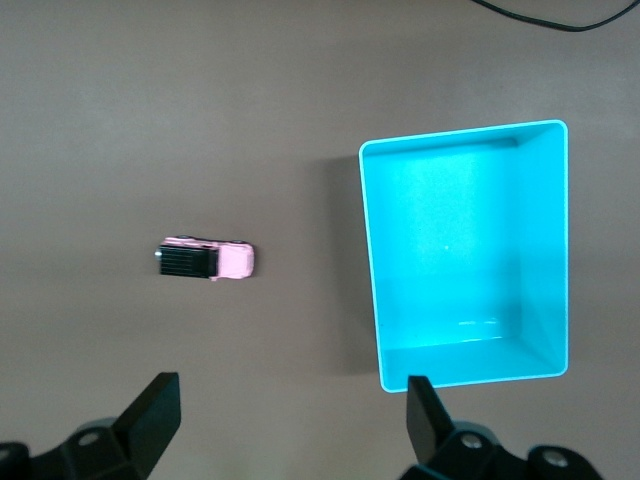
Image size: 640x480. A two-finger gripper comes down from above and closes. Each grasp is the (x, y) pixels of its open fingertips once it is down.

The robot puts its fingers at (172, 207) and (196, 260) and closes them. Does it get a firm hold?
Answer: No

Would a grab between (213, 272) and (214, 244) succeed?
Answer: No

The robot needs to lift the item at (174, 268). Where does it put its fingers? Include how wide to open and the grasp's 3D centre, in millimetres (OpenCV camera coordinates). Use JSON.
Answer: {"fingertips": [[205, 233], [206, 281]], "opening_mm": 71, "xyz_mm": [-170, 24, 565]}

